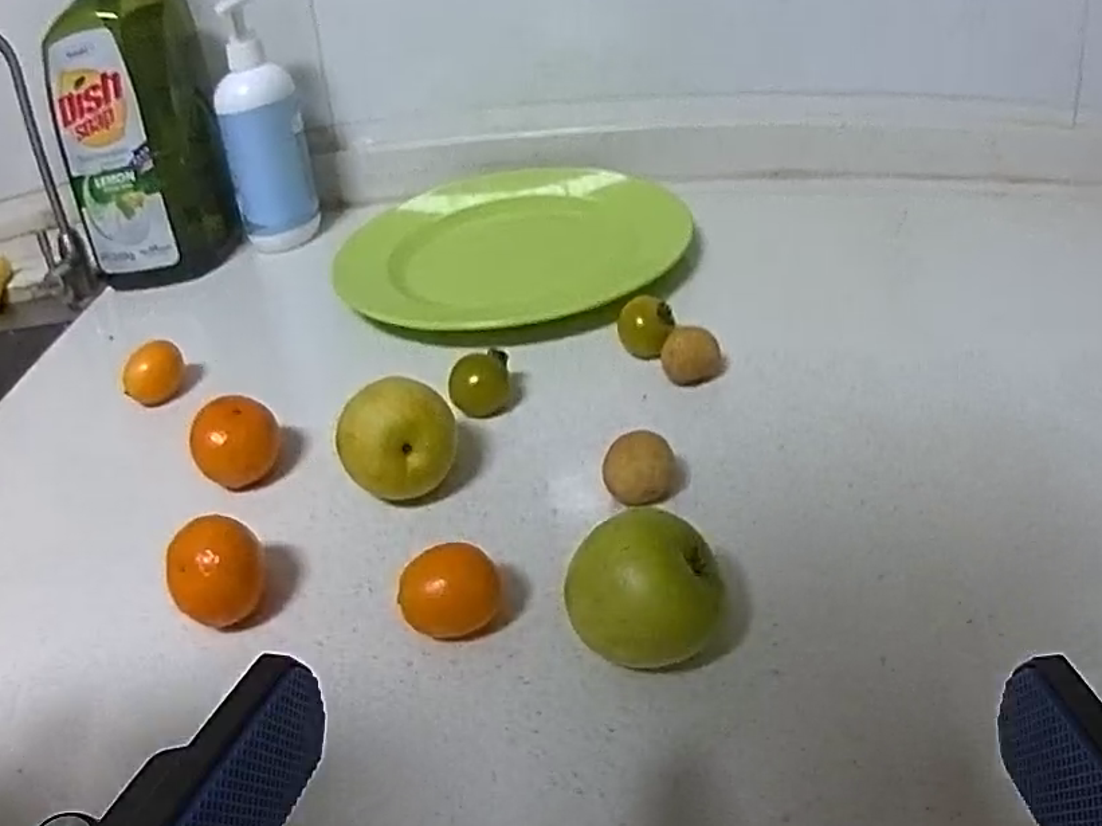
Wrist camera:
- What's the green apple at 646,590's width, in cm? Number only.
= 4.8
- Between the glossy round plate and the green apple at 646,590, which is further from where the shot was taken?
= glossy round plate
- Can you measure the green apple at 646,590 to the glossy round plate at 526,243, in cm? Number only.
= 33.3
